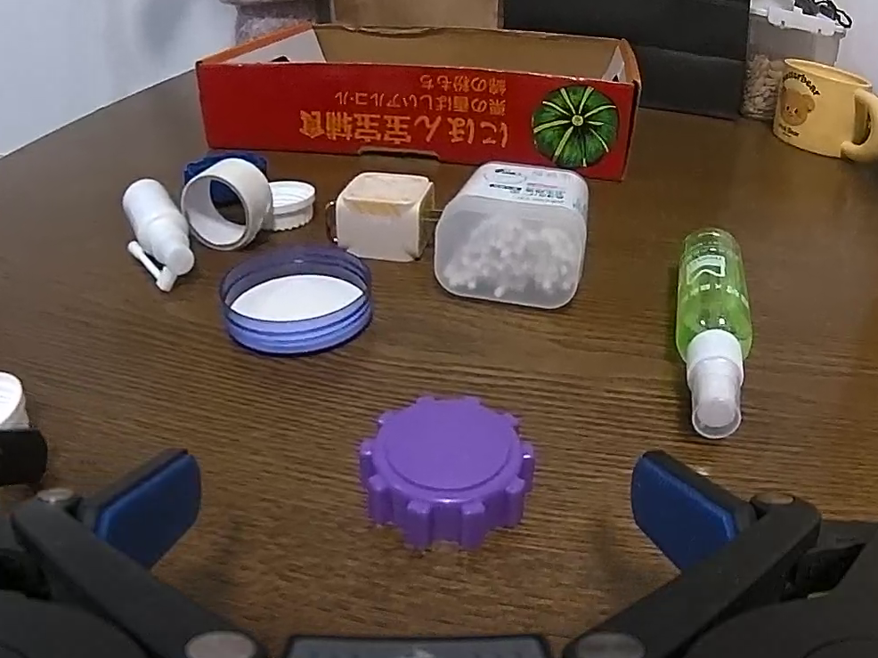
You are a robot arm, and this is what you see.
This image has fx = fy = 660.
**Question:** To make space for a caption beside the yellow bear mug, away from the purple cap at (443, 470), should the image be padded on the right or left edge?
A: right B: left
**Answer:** A

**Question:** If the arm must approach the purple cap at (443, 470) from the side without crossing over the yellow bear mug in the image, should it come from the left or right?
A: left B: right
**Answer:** A

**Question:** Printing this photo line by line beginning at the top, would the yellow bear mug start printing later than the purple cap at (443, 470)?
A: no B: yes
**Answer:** A

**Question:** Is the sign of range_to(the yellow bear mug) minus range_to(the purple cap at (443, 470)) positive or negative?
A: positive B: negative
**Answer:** A

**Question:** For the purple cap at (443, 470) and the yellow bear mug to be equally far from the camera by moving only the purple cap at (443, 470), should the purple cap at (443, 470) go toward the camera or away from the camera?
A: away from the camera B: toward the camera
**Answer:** A

